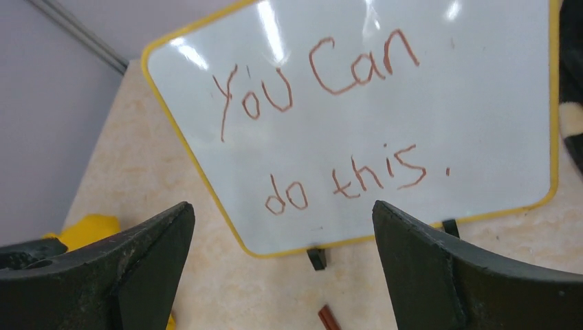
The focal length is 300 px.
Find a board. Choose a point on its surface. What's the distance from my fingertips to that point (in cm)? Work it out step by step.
Where the fingertips would meet: pixel (283, 208), depth ≈ 14.9 cm
Board: pixel (345, 103), depth ≈ 27.9 cm
Ahead = object depth - fingertip depth = 27.9 - 14.9 = 13.0 cm
Right of the fingertips ≈ 5.4 cm
Down from the fingertips ≈ -8.0 cm
Total distance = √(ahead² + right² + down²) = √(13.0² + 5.4² + (-8.0)²) = 16.2 cm
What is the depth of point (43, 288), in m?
0.057
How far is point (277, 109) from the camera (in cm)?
29.3
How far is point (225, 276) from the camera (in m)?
0.430
